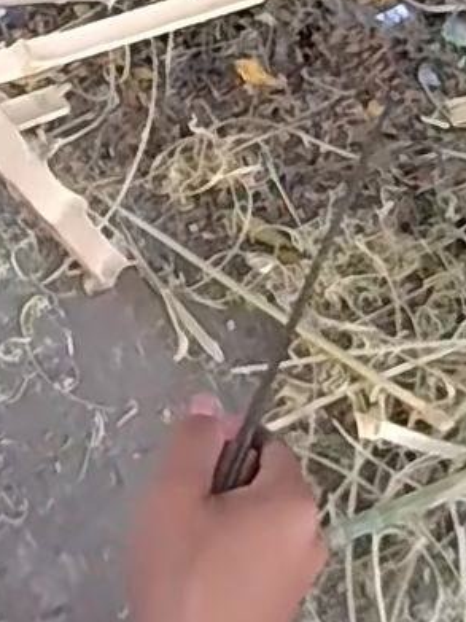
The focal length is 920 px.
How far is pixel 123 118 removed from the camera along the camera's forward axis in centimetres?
87.1

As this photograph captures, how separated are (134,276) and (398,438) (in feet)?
0.887

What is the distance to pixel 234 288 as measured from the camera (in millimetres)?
817

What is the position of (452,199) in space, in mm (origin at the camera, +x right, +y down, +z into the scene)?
(196, -101, 820)

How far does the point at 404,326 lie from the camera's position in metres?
0.815

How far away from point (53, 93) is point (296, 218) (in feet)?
0.884

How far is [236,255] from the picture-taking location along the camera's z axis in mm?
818

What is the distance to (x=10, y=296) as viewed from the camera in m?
0.833

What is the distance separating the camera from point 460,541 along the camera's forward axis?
79.4cm

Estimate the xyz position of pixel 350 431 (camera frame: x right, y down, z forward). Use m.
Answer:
(0.098, 0.098, 0.801)

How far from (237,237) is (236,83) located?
154 mm

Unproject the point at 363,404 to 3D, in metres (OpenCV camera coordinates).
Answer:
(0.109, 0.076, 0.802)

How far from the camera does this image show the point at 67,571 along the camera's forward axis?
76.8 cm

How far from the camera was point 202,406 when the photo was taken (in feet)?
1.483

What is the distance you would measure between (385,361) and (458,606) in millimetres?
192

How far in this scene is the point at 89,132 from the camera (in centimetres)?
86.9
